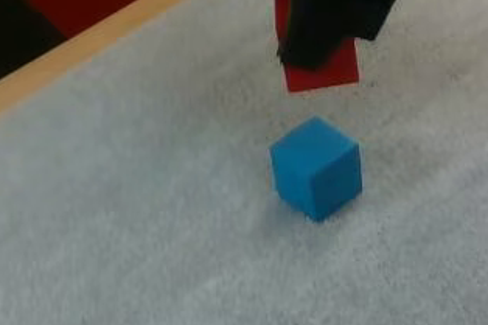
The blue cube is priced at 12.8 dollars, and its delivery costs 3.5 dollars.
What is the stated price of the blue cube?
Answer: 12.8 dollars
From this photo, how wide is the small blue cube at (316, 170)?
Answer: 6cm
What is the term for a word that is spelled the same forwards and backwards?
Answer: Such a word is called a palindrome.
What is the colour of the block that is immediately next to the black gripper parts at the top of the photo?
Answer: Red
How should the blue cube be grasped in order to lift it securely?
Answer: It should be gripped gently but firmly on two opposite flat faces.
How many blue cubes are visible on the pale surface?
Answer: There is one blue cube on the pale surface.
